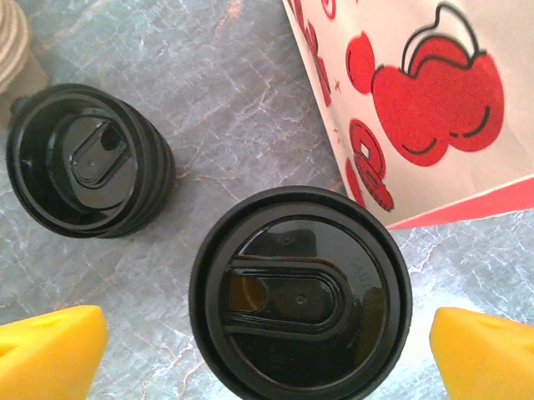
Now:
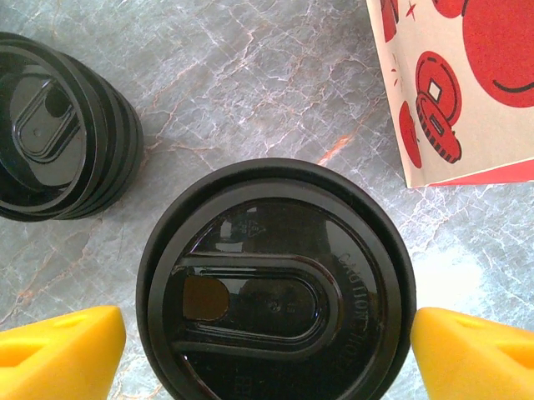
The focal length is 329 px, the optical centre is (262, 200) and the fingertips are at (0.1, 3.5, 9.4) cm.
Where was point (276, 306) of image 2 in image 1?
[302, 299]
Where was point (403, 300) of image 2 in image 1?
[401, 295]
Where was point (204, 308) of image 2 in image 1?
[246, 302]
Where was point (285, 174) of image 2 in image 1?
[308, 198]
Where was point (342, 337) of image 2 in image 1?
[354, 324]
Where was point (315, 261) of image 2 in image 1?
[333, 263]
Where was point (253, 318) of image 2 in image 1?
[285, 309]
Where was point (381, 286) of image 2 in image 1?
[384, 283]
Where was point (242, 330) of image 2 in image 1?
[275, 319]
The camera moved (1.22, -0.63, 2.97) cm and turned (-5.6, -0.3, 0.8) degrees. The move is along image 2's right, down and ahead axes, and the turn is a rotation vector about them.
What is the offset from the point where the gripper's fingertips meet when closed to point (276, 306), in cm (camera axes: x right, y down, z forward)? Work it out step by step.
Match in image 1: (302, 299)
Lens distortion: small
Corrected for the turn = (302, 299) rotated by (5.6, 0.3, -0.8) degrees = (304, 264)
Disparity in y = 264 - 306 = -42 px
Pixels from centre = 264 - 200 = 64 px
Depth = (focal length * move down - pixels from centre * move ahead) / disparity = (329 * (-0.63) - 64 * 2.97) / (-42) = (-207.27 - 190.08) / (-42) = -397.35 / (-42) = 9.5 cm
Right of the camera = (x - centre x) * depth / focal length = (276 - 262) * 9.5 / 329 = 0.4 cm
Down from the camera = (y - centre y) * depth / focal length = (306 - 200) * 9.5 / 329 = 3.1 cm
Offset = (right, down, depth) - fingertips = (0.4, 3.1, 9.5) - (0.1, 3.5, 9.4) = (0.3, -0.4, 0.1) cm
If I closed now, would that point be between the fingertips? yes
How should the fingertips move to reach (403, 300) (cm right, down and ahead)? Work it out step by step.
Match in image 1: (401, 295)
Lens distortion: small
Corrected for the turn = (401, 295) rotated by (5.6, 0.3, -0.8) degrees = (401, 259)
Disparity in y = 259 - 300 = -41 px
Pixels from centre = 259 - 200 = 59 px
Depth = (focal length * move down - pixels from centre * move ahead) / disparity = (329 * (-0.63) - 59 * 2.97) / (-41) = (-207.27 - 175.23) / (-41) = -382.5 / (-41) = 9.3 cm
Right of the camera = (x - centre x) * depth / focal length = (403 - 262) * 9.3 / 329 = 4.0 cm
Down from the camera = (y - centre y) * depth / focal length = (300 - 200) * 9.3 / 329 = 2.8 cm
Offset = (right, down, depth) - fingertips = (4.0, 2.8, 9.3) - (0.1, 3.5, 9.4) = (3.9, -0.7, -0.1) cm
If I closed now, would that point be between the fingertips? maybe
